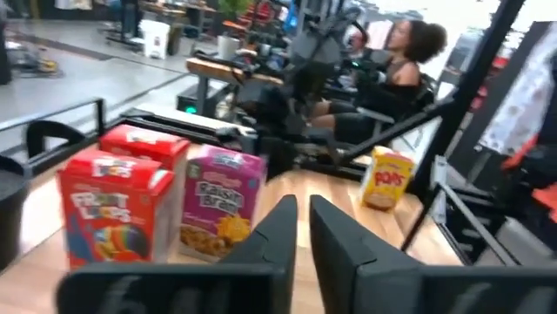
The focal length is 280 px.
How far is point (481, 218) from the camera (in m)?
0.68
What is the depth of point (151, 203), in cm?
21.8
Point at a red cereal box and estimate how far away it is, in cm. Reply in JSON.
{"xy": [115, 187], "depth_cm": 21.4}
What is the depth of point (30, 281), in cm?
25.3
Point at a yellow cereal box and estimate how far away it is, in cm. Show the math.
Pixel: (387, 175)
Opposite edges: (365, 173), (405, 187)
Apparent size = sqrt((405 - 365)^2 + (187 - 173)^2) = 42 px
Actual size ≈ 8.1 cm
Depth = focal length * actual size / apparent size = 280 * 8.1 / 42 = 54.0 cm
